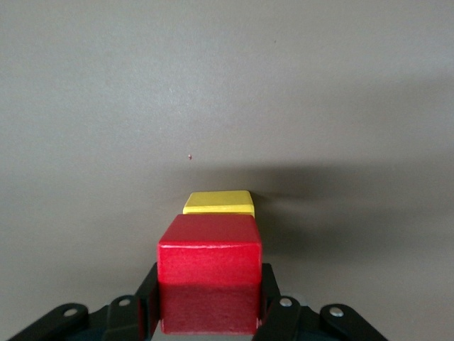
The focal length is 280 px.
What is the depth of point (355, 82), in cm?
22.3
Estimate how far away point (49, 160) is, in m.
0.229
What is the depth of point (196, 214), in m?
0.183
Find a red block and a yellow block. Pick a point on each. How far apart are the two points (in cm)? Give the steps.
Red block: at (208, 252), depth ≈ 13.6 cm
Yellow block: at (225, 202), depth ≈ 20.3 cm
Gap in the image plane ≈ 2.0 cm
Depth gap = 20.3 − 13.6 = 6.7 cm
Distance = √(gap in the image plane² + depth gap²) = √(2.0² + 6.7²) = 7.0 cm
